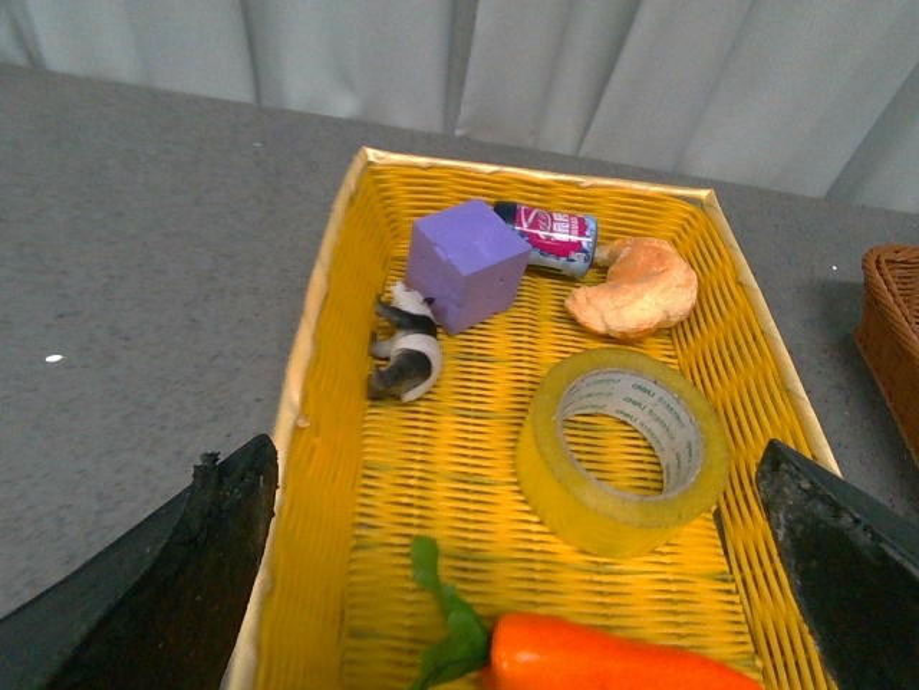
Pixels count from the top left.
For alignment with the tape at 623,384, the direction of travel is right.
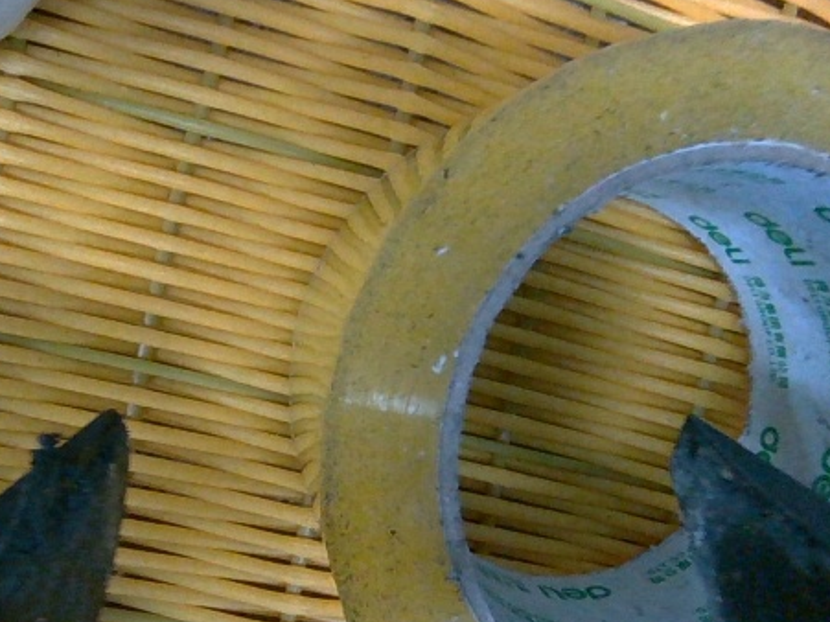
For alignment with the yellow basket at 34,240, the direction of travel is left.
